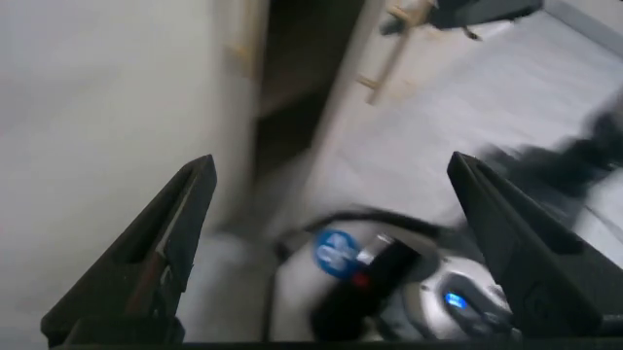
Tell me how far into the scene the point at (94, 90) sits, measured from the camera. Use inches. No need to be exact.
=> 11 in.
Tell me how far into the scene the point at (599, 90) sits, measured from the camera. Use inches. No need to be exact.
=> 73 in.
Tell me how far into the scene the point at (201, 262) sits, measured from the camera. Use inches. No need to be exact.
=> 31 in.
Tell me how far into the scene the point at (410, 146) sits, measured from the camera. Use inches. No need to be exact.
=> 47 in.
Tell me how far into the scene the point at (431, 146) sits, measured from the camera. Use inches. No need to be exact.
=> 47 in.
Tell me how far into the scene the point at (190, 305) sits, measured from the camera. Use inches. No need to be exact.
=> 29 in.
